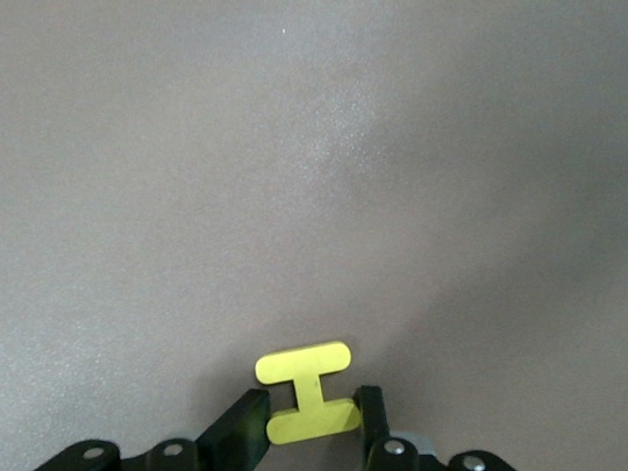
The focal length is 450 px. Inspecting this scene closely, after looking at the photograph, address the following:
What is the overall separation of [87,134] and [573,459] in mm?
206

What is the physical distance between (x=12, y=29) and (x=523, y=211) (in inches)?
7.39

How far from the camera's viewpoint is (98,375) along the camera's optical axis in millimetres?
152

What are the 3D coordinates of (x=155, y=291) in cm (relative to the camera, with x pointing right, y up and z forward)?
(-5.3, -1.9, 15.4)

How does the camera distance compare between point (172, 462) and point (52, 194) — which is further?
point (52, 194)

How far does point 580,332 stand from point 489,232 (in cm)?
5.0

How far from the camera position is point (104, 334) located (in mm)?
153

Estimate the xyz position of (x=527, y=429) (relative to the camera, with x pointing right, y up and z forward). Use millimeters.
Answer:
(77, -70, 154)

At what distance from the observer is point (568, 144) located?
6.37 inches

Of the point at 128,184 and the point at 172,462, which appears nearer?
the point at 172,462

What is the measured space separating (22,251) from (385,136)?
129 mm

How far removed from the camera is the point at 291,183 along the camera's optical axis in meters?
0.159

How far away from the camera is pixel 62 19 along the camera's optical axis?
0.161 meters

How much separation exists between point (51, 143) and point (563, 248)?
18.3 cm

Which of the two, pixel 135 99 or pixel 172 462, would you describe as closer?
pixel 172 462

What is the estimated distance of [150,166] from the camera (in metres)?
0.158

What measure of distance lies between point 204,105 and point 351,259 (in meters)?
0.074

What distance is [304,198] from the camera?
0.158m

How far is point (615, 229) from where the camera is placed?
16.0 cm

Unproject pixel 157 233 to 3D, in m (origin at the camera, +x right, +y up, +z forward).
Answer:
(-0.053, 0.001, 0.156)

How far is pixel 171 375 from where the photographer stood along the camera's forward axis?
15.2 cm
